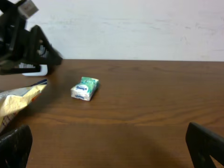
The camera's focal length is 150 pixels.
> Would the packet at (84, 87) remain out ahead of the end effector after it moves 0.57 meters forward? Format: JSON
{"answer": false}
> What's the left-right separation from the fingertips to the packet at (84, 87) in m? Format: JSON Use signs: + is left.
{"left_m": 0.055}
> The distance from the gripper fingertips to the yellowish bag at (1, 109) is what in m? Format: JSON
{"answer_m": 0.244}
